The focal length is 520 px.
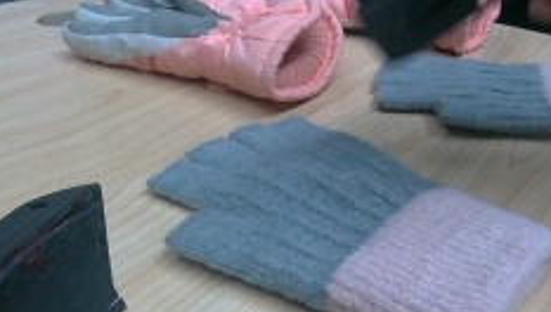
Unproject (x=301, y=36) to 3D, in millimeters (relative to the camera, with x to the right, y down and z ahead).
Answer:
(17, -74, 326)

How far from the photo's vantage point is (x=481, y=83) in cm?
31.2

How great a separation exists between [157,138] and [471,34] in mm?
253

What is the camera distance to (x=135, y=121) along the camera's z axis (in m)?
0.292

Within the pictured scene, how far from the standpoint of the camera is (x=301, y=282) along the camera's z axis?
0.167m

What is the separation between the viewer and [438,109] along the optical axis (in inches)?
11.46

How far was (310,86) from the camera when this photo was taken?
12.37 inches

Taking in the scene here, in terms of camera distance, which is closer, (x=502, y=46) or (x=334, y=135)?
(x=334, y=135)

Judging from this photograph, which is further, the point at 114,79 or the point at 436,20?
the point at 114,79

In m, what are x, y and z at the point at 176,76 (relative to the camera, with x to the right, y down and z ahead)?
(-0.065, -0.052, 0.348)

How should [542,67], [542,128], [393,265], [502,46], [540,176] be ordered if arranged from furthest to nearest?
[502,46], [542,67], [542,128], [540,176], [393,265]

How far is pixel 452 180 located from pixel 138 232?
0.472ft

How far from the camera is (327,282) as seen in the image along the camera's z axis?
163 mm

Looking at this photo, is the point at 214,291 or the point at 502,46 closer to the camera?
the point at 214,291

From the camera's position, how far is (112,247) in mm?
200

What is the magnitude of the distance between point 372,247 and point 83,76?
24.9cm

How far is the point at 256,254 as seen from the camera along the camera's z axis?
17.9 cm

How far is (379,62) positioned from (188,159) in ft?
0.632

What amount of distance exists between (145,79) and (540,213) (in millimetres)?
250

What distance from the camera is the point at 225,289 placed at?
17.9cm

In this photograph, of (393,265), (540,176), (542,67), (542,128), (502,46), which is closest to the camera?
(393,265)

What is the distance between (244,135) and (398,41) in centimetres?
9.4

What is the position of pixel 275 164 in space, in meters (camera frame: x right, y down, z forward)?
(0.000, 0.004, 0.229)
